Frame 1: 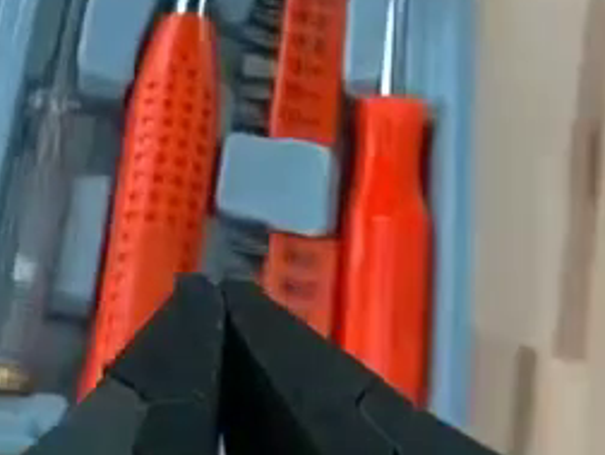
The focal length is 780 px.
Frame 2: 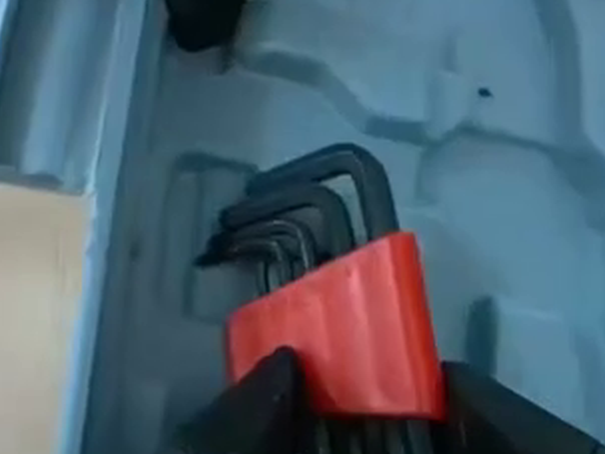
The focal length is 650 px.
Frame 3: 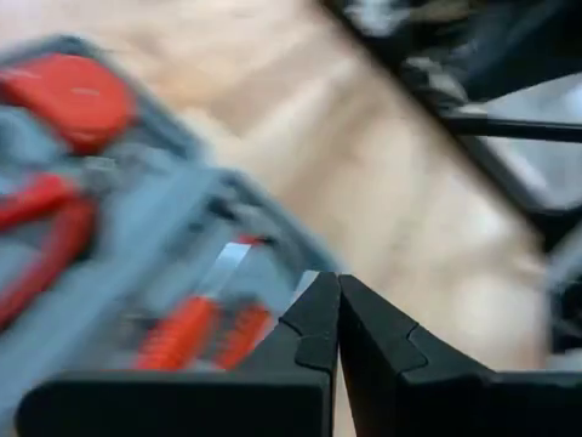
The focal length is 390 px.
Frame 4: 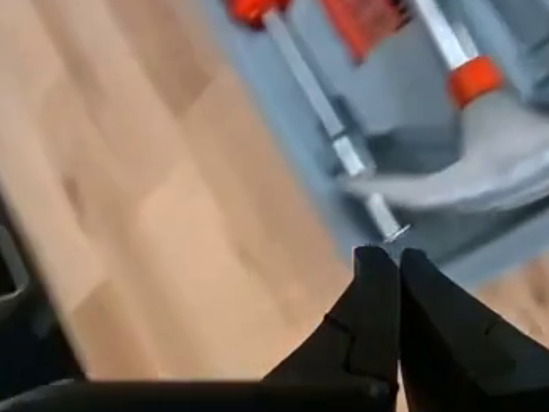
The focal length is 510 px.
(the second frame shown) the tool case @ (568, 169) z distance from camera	15.8 cm.
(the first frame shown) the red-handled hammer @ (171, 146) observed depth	18.5 cm.
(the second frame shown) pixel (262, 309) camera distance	11.3 cm.
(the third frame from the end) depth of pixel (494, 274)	14.4 cm.
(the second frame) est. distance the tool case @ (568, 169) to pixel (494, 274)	3.6 cm.
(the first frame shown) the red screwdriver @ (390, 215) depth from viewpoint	20.0 cm.
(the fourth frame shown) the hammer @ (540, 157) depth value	10.5 cm.
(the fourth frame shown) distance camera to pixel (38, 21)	27.0 cm.
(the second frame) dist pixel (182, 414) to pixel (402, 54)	9.3 cm.
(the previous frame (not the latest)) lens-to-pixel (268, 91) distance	38.4 cm.
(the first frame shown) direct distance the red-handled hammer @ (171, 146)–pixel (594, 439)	13.7 cm.
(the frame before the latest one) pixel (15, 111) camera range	21.5 cm.
